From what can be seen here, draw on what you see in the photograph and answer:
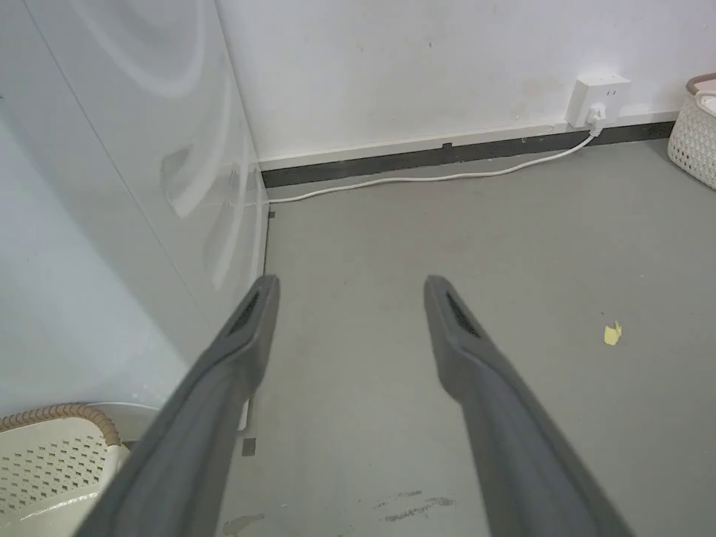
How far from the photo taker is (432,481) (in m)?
0.41

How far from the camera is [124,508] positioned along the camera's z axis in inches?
1.97

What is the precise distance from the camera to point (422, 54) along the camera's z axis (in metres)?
0.64

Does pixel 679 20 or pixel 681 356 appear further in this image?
pixel 679 20

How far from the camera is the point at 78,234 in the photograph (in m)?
0.19

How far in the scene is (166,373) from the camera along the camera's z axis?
30.9 cm

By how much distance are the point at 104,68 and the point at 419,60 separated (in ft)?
1.85

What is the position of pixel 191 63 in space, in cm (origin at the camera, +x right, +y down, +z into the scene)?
(-18.8, -23.2, 39.3)

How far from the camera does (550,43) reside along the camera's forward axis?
0.67 metres

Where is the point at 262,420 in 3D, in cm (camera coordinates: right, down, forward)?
(-12.3, 19.5, 46.4)

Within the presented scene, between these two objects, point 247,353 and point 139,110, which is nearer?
point 247,353

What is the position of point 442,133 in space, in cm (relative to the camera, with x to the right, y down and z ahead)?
(17.3, -28.1, 75.3)

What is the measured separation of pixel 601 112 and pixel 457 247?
16.78 inches

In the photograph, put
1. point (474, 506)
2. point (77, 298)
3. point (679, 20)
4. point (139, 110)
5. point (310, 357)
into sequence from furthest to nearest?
point (679, 20), point (310, 357), point (474, 506), point (139, 110), point (77, 298)

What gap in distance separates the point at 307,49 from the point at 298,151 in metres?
0.19

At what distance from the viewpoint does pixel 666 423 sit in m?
0.44

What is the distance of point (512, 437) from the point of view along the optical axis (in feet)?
0.22

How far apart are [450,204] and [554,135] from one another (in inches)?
11.51

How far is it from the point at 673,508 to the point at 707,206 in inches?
22.92

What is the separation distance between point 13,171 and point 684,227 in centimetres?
89.5

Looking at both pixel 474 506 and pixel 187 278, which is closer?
pixel 187 278

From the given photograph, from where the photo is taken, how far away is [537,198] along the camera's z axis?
725 millimetres

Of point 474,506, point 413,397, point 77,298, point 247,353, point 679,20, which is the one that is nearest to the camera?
point 247,353
